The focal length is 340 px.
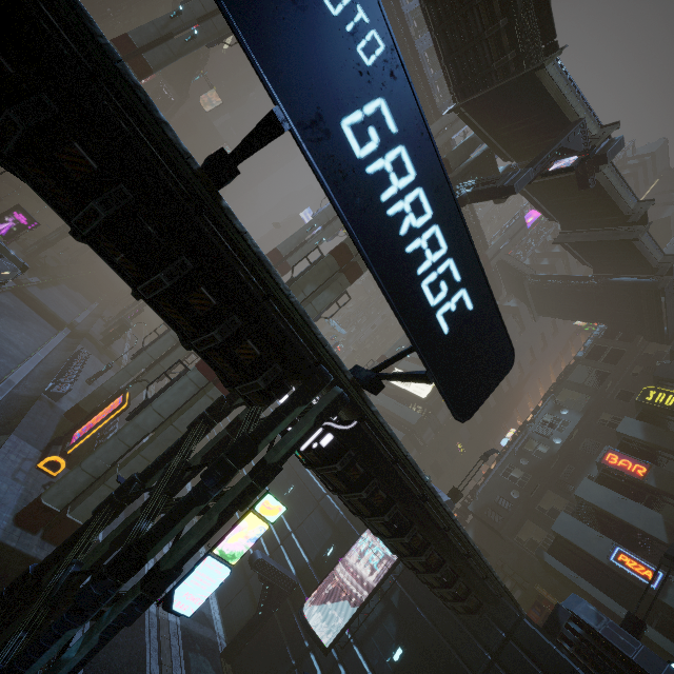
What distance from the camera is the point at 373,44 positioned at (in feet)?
14.4

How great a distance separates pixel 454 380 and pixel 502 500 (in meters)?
26.0

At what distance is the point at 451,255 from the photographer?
5781 mm

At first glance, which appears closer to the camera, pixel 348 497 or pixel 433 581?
pixel 348 497

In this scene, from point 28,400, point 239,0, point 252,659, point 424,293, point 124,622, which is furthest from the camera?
point 28,400

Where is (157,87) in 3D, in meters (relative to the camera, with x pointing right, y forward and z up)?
(-36.00, 67.56, 49.93)

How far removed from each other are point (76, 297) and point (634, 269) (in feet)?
246

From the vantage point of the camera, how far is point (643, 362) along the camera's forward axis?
101 ft

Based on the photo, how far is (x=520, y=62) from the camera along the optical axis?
51.5 feet

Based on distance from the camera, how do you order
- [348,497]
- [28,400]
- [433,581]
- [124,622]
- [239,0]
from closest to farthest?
[239,0] < [124,622] < [348,497] < [433,581] < [28,400]

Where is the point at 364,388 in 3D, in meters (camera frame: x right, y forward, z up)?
(0.59, 7.12, -1.08)

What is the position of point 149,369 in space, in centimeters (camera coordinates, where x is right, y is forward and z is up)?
(-1366, 2448, -233)

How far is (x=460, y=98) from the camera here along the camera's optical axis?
17688 millimetres

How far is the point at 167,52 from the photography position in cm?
2170

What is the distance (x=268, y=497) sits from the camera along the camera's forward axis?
822cm

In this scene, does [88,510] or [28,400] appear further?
[28,400]

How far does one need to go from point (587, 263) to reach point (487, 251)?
1247 cm

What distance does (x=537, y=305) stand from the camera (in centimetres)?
3722

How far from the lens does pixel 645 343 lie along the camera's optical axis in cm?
3158

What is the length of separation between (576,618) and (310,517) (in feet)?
47.1

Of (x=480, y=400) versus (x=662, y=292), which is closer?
(x=480, y=400)

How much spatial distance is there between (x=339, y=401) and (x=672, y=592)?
2337 cm

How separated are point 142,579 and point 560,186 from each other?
2812cm
